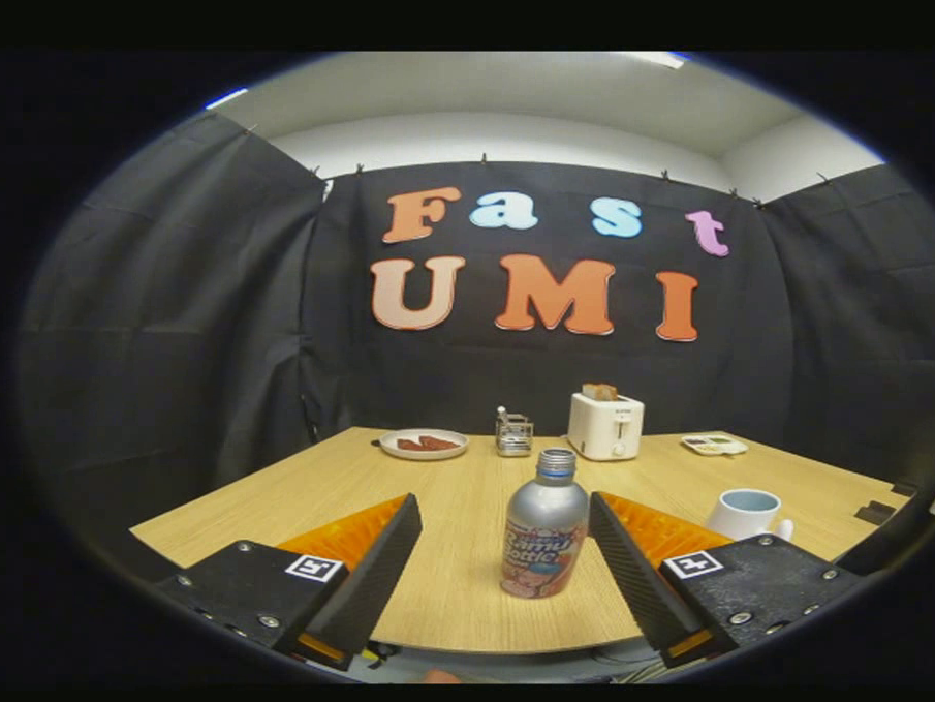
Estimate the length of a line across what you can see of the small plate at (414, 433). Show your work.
Actual size ~ 20.0 cm
Edges: (380, 444), (467, 444)
Size in pixels = 467 - 380 = 87 px
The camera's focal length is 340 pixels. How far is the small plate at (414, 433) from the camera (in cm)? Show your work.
Distance = focal length * actual size / size in pixels = 340 * 20.0 / 87 = 78.2 cm
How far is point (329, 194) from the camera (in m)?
0.863
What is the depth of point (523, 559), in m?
0.232
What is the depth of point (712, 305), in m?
0.818
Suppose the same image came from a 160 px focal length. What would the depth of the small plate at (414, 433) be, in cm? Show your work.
Distance = focal length * actual size / size in pixels = 160 * 20.0 / 87 = 36.8 cm
